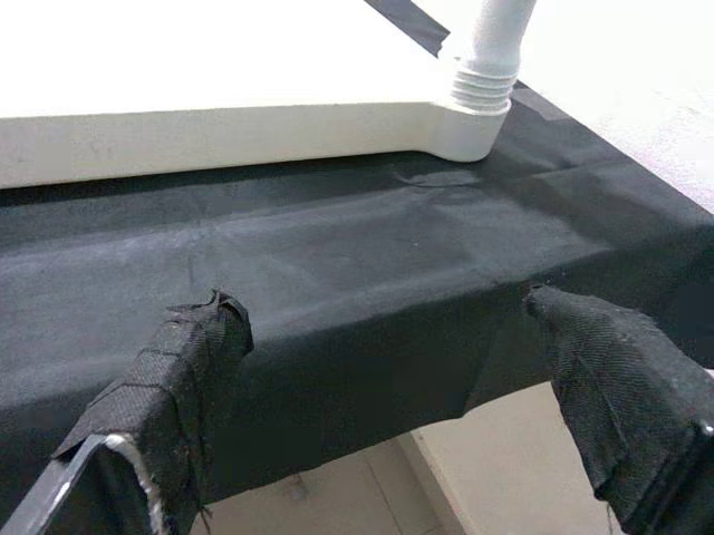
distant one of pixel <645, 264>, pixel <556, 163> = pixel <556, 163>
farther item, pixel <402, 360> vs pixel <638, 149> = pixel <638, 149>
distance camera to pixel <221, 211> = 247 millimeters
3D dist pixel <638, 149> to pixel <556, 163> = 81 millimeters
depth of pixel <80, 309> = 193 millimeters
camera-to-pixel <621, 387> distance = 72 millimeters
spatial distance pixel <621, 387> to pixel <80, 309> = 203 millimeters
